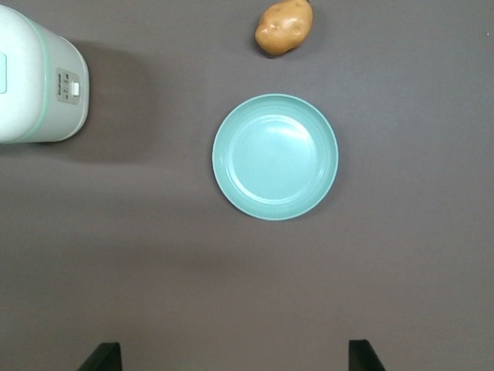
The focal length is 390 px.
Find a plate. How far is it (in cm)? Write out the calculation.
Pixel: (275, 150)
Endpoints: (212, 157), (338, 157)
Apparent size = 338 - 212 = 126 px
True size: about 19.8 cm
Depth = focal length * true size / apparent size = 390 * 19.8 / 126 = 61.3 cm
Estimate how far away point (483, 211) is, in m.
0.640
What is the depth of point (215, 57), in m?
0.603
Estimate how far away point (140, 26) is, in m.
0.596
